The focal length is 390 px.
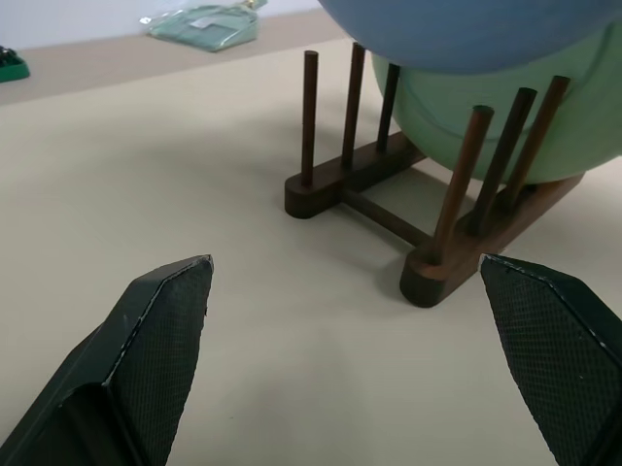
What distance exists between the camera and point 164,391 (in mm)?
70

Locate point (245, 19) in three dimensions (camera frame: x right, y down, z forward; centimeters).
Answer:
(-10.5, -34.3, 60.6)

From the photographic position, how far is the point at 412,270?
0.19 meters

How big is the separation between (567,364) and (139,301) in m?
0.08

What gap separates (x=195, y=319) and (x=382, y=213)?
0.540 ft

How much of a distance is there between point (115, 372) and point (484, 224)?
207 millimetres

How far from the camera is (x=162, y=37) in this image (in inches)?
22.72

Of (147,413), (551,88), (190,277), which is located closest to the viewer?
(147,413)

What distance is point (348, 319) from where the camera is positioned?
0.597 feet

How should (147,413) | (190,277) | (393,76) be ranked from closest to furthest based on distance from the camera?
1. (147,413)
2. (190,277)
3. (393,76)

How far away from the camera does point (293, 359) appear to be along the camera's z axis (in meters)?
0.16

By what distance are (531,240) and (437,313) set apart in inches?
3.84

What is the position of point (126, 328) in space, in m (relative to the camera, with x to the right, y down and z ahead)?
(-0.030, 0.016, 0.063)

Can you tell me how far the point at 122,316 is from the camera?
66 millimetres

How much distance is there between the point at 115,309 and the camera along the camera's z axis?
0.223 feet

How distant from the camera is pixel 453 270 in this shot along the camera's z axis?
0.617 feet

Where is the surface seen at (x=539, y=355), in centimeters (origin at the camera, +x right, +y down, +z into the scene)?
(4.6, 2.4, 7.7)

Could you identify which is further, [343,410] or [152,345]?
[343,410]

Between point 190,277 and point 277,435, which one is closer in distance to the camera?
point 190,277

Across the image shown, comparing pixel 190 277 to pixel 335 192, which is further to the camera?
pixel 335 192

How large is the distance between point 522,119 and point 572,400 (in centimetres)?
14.2

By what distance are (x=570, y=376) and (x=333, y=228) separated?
0.17 metres

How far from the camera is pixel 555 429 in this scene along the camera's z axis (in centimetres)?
7.2
